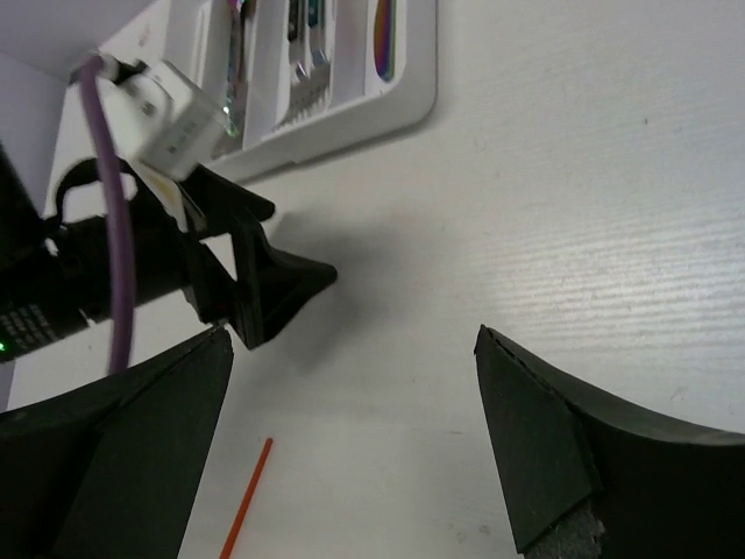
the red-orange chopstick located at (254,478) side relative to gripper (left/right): left
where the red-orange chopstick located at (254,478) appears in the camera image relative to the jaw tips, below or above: below
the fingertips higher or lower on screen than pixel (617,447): higher
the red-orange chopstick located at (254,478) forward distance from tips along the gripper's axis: 1.0 inches
